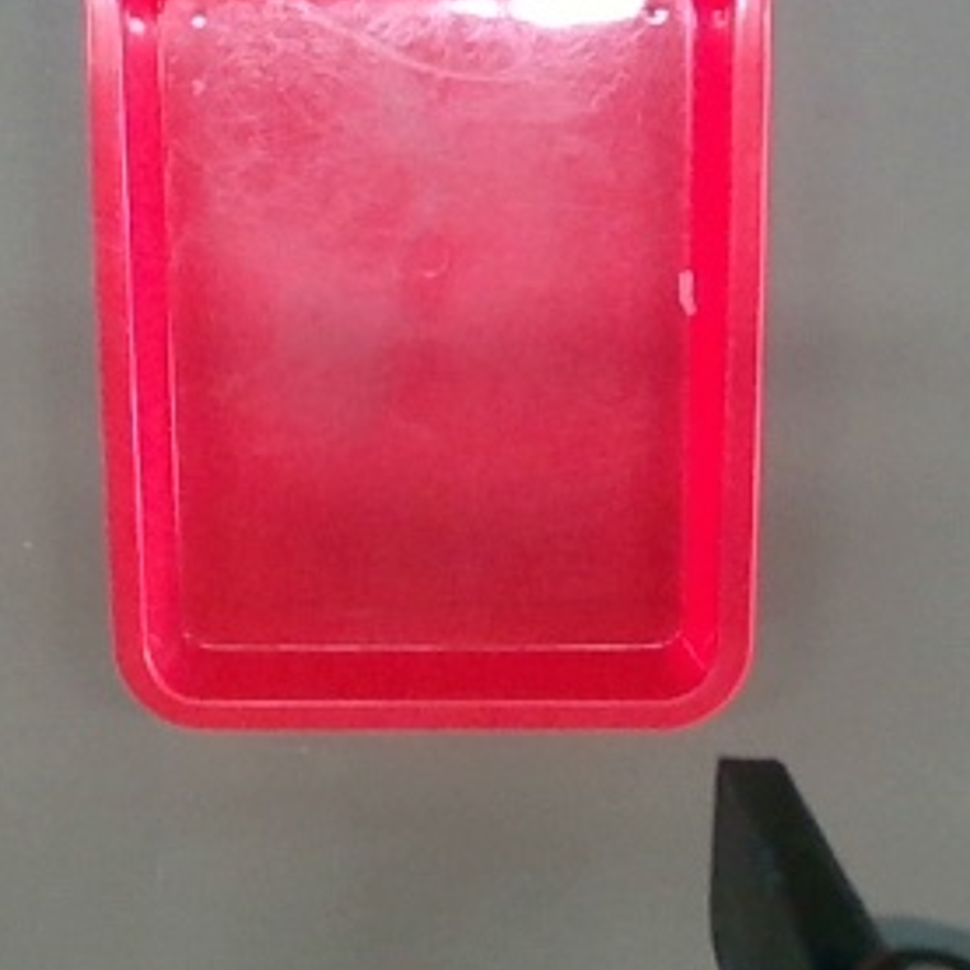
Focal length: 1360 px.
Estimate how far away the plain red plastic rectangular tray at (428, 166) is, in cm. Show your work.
Physical size ≈ 26.7 cm
Opposite edges: (99, 318), (761, 318)
Size in pixels = 761 - 99 = 662 px
Distance = focal length · physical size / size in pixels = 1360 · 26.7 / 662 = 54.9 cm
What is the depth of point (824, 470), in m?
0.577
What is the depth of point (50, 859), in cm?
61.1
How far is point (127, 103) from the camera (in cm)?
53.7
